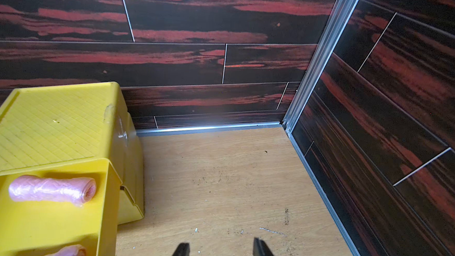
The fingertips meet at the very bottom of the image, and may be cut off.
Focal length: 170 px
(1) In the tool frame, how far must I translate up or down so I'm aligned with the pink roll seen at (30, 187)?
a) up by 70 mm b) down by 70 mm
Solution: b
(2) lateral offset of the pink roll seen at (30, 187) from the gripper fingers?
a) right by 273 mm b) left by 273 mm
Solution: b
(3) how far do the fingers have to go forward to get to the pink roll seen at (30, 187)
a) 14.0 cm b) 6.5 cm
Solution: a
